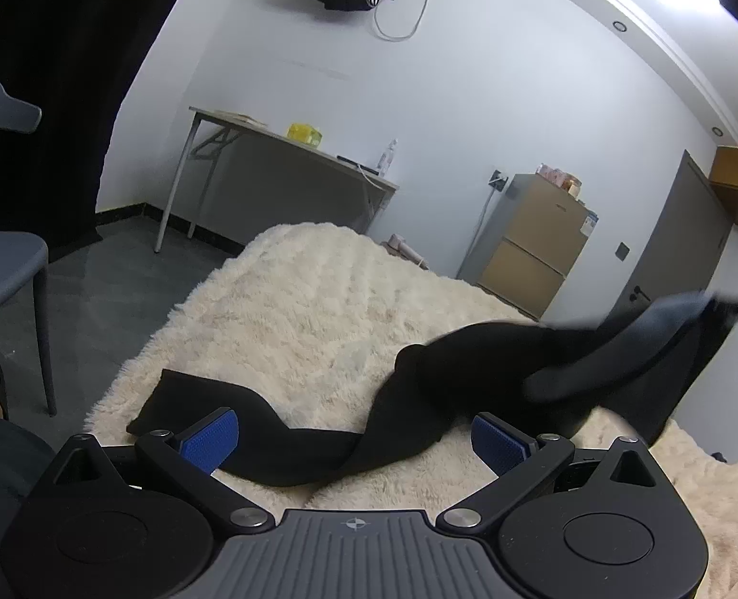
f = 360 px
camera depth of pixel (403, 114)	5 feet
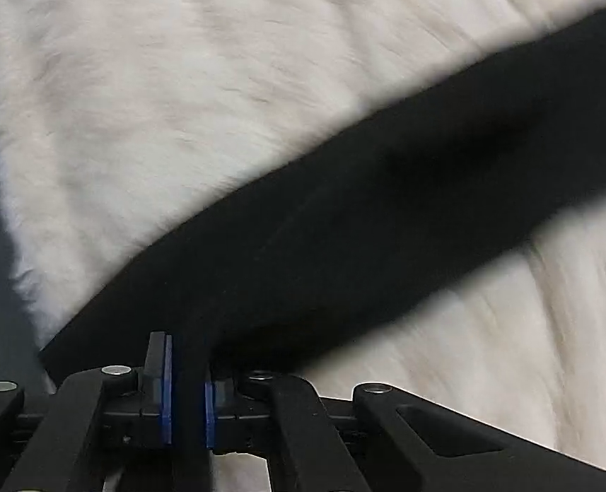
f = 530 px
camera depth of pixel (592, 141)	1 foot
